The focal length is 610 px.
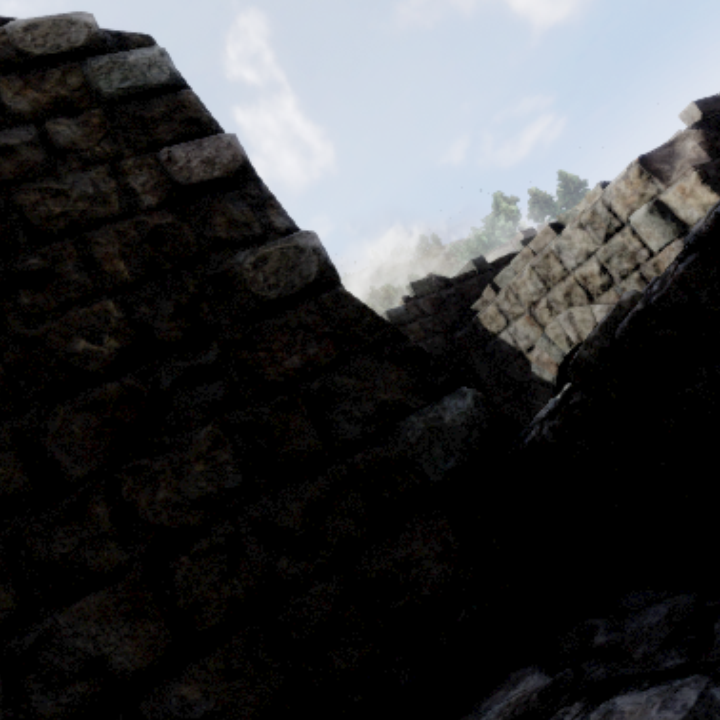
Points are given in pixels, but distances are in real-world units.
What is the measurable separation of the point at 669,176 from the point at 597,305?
202 cm

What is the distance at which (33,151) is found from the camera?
365 cm

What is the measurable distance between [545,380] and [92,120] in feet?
26.2

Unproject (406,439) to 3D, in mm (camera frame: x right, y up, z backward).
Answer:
(260, -412, -3675)

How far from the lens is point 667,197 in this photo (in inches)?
278

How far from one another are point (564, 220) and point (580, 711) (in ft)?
23.8

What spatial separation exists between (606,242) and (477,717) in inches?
256

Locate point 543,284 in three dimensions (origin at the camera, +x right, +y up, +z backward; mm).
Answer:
(2738, 1226, -9280)

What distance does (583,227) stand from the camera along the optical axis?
8205 millimetres

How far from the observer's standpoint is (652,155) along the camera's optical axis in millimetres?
7119

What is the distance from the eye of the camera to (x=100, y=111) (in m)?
3.90

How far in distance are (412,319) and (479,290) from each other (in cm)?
172

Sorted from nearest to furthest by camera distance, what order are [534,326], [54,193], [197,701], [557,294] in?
[197,701]
[54,193]
[557,294]
[534,326]

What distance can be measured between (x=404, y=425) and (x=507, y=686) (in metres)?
1.30

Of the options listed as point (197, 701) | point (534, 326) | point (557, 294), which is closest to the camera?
point (197, 701)

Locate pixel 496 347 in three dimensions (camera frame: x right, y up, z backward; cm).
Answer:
(234, 34, -1086)

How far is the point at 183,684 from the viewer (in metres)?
2.96

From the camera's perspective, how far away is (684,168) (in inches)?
270

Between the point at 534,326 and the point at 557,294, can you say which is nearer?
the point at 557,294

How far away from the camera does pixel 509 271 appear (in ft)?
32.2

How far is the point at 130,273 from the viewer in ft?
11.7

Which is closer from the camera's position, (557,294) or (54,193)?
(54,193)
